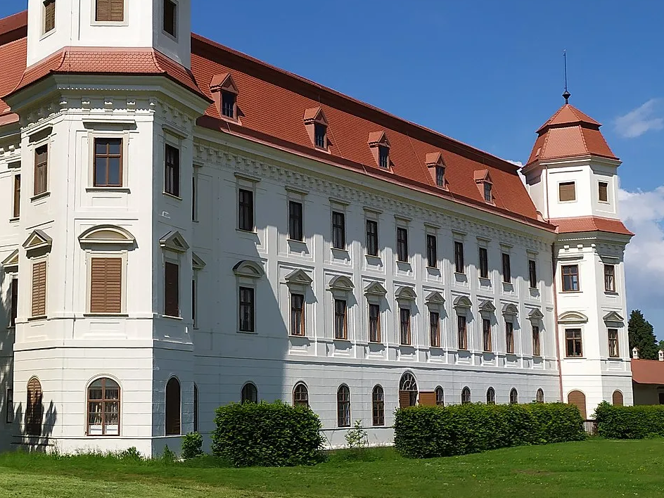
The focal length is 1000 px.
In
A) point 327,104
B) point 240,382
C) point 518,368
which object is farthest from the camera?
point 518,368

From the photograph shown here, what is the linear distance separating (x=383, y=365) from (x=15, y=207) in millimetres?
17729

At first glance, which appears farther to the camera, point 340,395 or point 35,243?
point 340,395

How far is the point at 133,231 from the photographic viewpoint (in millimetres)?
29217

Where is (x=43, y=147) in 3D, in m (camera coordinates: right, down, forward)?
(-9.09, -3.21, 30.46)

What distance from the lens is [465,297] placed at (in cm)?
5039

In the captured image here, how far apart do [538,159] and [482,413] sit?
29.4m

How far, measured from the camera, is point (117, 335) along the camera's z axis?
28.6 metres

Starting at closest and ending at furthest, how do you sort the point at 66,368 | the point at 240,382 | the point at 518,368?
the point at 66,368, the point at 240,382, the point at 518,368

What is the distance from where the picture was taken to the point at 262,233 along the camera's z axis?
37.4 m

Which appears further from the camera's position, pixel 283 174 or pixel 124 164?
pixel 283 174

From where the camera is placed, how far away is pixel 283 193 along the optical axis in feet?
127

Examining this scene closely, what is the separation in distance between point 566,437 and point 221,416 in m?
21.3

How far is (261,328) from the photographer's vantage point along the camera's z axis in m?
36.5

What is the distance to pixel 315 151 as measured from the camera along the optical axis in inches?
1601

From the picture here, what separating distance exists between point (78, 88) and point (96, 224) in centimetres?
418

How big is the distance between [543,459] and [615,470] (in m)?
4.75

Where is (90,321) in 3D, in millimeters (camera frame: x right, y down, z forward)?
(-7080, 2149, 28620)

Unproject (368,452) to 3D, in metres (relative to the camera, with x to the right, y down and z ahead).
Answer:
(1.12, 6.70, 33.51)

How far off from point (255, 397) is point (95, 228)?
10.0 m

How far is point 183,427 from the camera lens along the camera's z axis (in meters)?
30.0

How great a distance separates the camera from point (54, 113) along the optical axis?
97.6 feet

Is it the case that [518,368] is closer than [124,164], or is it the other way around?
[124,164]
